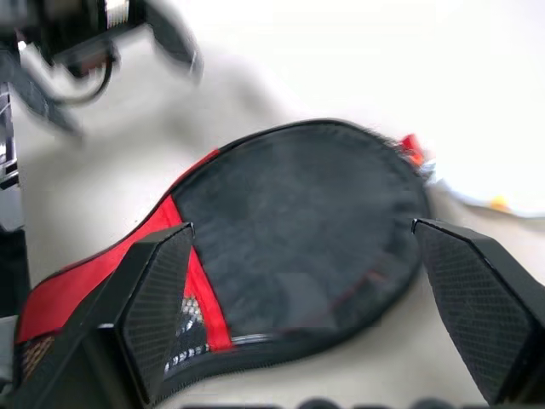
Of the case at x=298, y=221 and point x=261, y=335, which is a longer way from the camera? the case at x=298, y=221
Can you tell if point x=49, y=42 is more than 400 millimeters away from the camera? no
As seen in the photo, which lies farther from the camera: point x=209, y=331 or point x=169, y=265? point x=209, y=331
